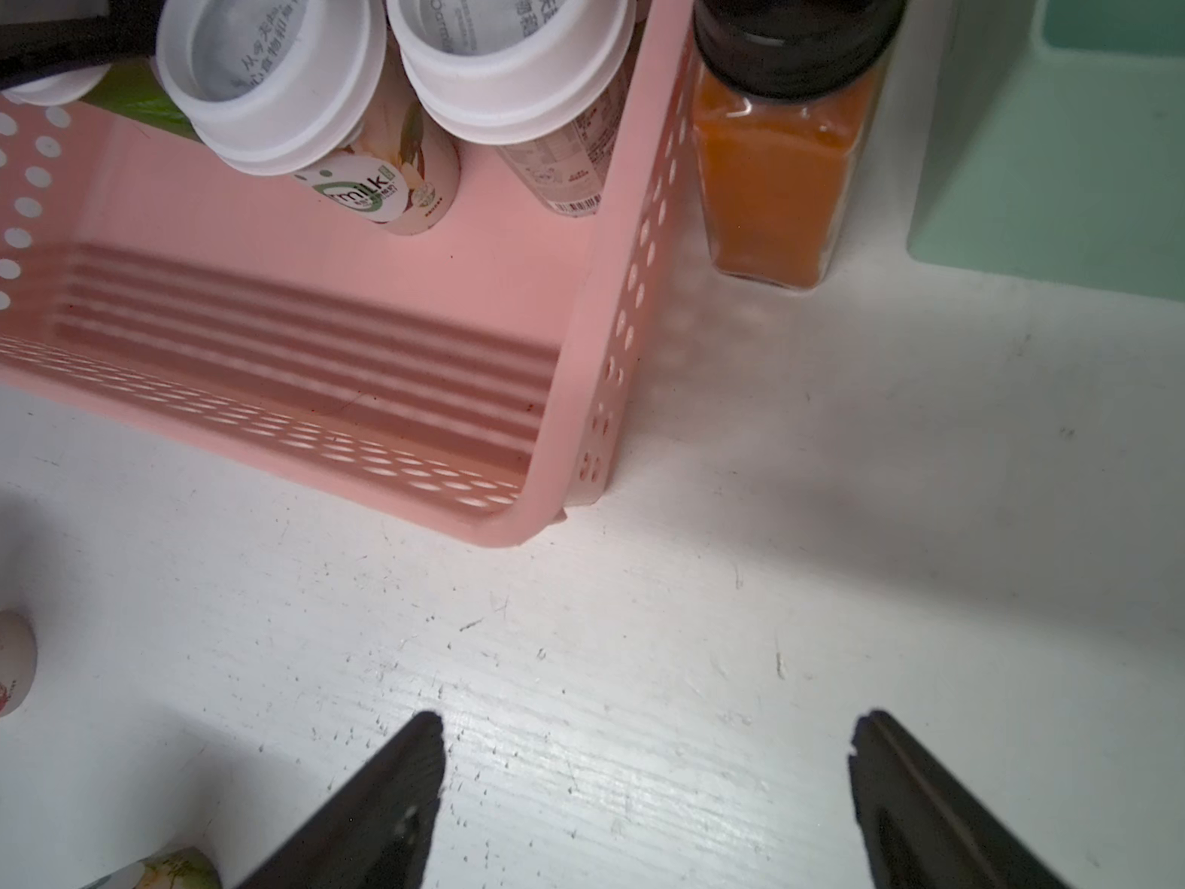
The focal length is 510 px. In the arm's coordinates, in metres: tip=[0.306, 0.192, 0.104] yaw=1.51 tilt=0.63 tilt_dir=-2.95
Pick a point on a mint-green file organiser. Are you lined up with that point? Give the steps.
Mint-green file organiser: pixel (1143, 156)
Spot straight below the gripper: (694, 633)
Gap right in the image ≈ 0.113 m
Gap up in the image ≈ 0.118 m
Image right, in the arm's axes = (cos(yaw), sin(yaw)) = (cos(1.51), sin(1.51)) = (0.061, 0.998)
Image up, in the arm's axes = (-sin(yaw), cos(yaw)) = (-0.998, 0.061)
Move = gap right × image right + gap up × image up = 0.113 × (0.061, 0.998) + 0.118 × (-0.998, 0.061) = (-0.111, 0.120) m
Target = tip + move = (0.306, 0.192) + (-0.111, 0.120) = (0.195, 0.312) m
Length of the move = √((-0.111)² + 0.120²) = 0.163 m
Lined up (within 0.02 m)? 0.163 ≥ 0.02, so no
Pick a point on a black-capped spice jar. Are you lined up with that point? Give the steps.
Black-capped spice jar: pixel (774, 178)
Spot straight below the gripper: (694, 633)
Gap right in the image ≈ 0.029 m
Gap up in the image ≈ 0.121 m
Image right, in the arm's axes = (cos(yaw), sin(yaw)) = (cos(1.51), sin(1.51)) = (0.061, 0.998)
Image up, in the arm's axes = (-sin(yaw), cos(yaw)) = (-0.998, 0.061)
Move = gap right × image right + gap up × image up = 0.029 × (0.061, 0.998) + 0.121 × (-0.998, 0.061) = (-0.119, 0.036) m
Target = tip + move = (0.306, 0.192) + (-0.119, 0.036) = (0.187, 0.228) m
Length of the move = √((-0.119)² + 0.036²) = 0.124 m
Lined up (within 0.02 m)? 0.124 ≥ 0.02, so no
